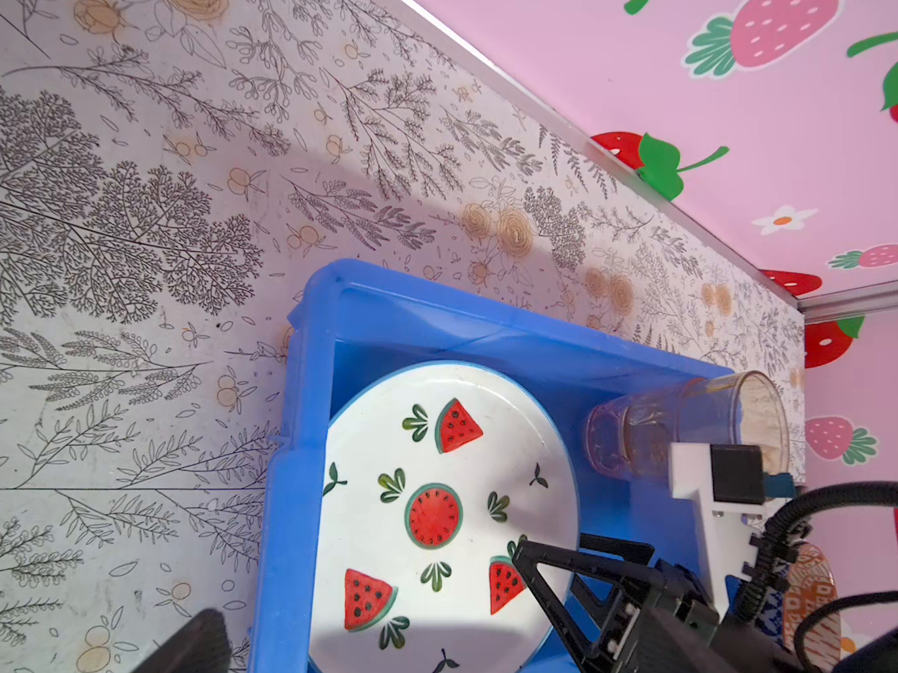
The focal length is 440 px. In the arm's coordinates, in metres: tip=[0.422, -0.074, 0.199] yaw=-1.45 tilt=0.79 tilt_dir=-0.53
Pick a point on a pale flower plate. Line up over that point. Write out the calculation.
Pale flower plate: pixel (448, 475)
Where the gripper would land: (307, 552)
Gap right in the image ≈ 0.115 m
Gap up in the image ≈ 0.020 m
Image right, in the arm's axes = (cos(yaw), sin(yaw)) = (cos(-1.45), sin(-1.45)) = (0.121, -0.993)
Image up, in the arm's axes = (-sin(yaw), cos(yaw)) = (0.993, 0.121)
Move = gap right × image right + gap up × image up = 0.115 × (0.121, -0.993) + 0.020 × (0.993, 0.121) = (0.034, -0.112) m
New position = tip + move = (0.422, -0.074) + (0.034, -0.112) = (0.456, -0.186) m
Length of the move = √(0.034² + (-0.112)²) = 0.117 m
Lined up before moving (within 0.02 m)? 0.117 ≥ 0.02, so no
